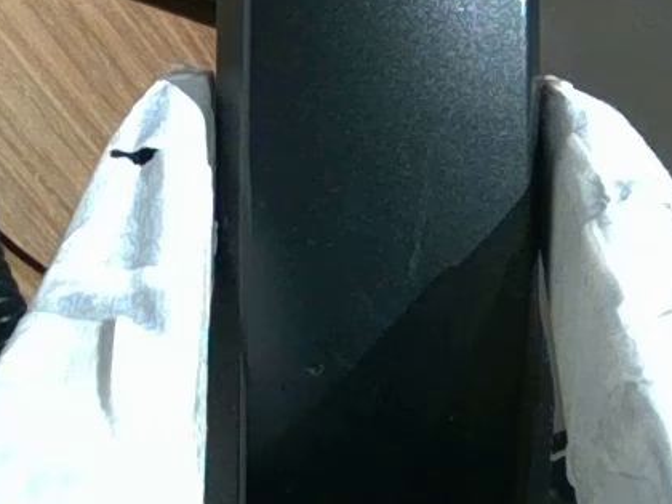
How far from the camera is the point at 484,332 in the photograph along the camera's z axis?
0.101 m

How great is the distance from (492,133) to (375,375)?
2.6cm

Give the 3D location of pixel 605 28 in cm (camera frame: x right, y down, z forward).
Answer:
(29.6, -24.7, 114.8)

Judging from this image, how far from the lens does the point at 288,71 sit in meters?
0.098

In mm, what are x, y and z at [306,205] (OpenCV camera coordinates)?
(-3, -4, 99)

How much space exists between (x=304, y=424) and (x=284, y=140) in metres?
0.027

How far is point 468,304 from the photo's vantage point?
0.101 meters

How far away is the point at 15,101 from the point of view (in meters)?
0.370

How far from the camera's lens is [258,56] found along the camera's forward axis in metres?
0.098

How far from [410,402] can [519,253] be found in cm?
1.8

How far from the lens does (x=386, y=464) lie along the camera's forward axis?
101mm

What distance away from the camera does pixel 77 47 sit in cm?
39.2

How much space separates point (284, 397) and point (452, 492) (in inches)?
0.73

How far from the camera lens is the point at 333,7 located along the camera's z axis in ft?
0.324

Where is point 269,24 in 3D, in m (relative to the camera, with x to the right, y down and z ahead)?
(-0.006, -0.022, 0.098)

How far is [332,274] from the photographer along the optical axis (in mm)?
99
